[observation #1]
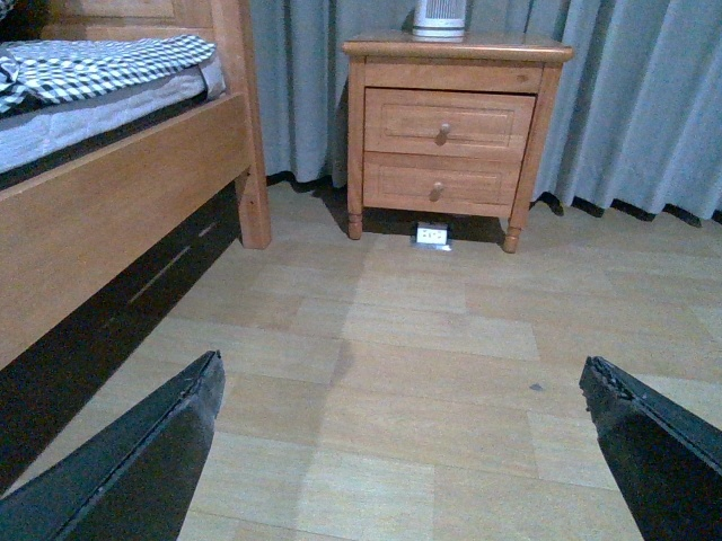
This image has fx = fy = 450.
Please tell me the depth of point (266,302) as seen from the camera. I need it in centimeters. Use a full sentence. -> The z-distance from the camera to point (266,302) is 100.4 cm.
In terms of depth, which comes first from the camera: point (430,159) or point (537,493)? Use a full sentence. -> Between point (430,159) and point (537,493), the one more in the foreground is point (537,493).
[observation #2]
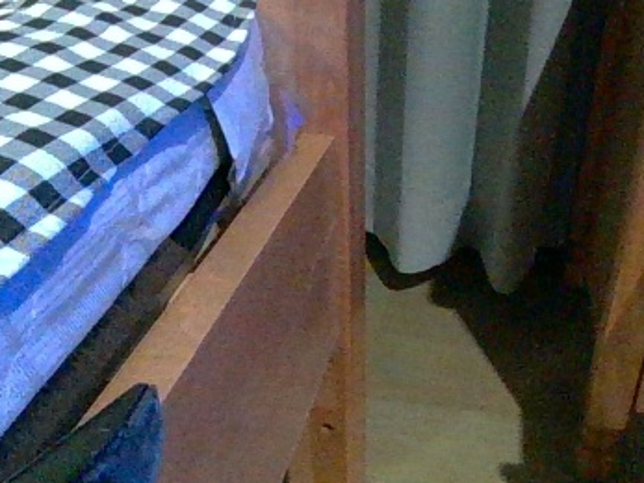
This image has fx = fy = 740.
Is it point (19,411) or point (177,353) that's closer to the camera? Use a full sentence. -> The nearer to the camera, of point (19,411) and point (177,353), is point (19,411).
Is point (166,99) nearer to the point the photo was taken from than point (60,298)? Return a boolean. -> False
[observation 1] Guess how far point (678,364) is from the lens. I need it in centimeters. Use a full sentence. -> Relative to the camera, point (678,364) sits at a depth of 83.9 cm.
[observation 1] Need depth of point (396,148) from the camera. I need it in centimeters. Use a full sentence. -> Point (396,148) has a depth from the camera of 106.0 cm.
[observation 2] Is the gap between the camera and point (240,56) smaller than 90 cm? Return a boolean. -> True
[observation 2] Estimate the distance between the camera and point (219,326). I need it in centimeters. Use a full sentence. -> Along the camera's viewing axis, point (219,326) is 30.7 cm out.
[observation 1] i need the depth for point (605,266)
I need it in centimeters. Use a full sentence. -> In camera coordinates, point (605,266) has a depth of 114.7 cm.
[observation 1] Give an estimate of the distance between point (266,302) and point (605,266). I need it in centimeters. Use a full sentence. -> A straight line from point (266,302) to point (605,266) would be 85.2 cm long.
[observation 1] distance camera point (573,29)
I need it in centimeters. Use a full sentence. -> The camera is separated from point (573,29) by 107.2 cm.
